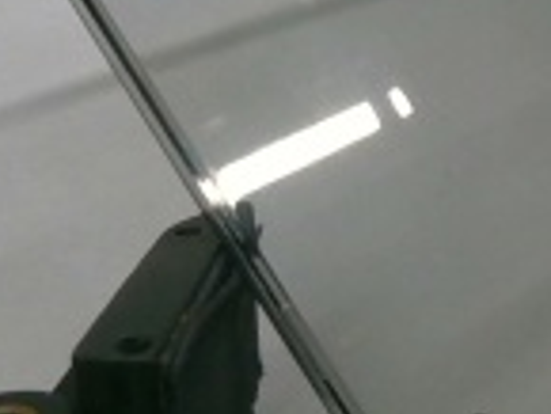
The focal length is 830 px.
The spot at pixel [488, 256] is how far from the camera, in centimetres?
Approx. 15.5 cm
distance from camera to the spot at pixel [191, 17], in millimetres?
Approx. 174 mm
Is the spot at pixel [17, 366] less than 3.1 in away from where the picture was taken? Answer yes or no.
No
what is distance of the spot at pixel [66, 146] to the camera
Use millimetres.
Approx. 151 mm
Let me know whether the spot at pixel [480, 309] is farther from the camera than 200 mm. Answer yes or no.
No
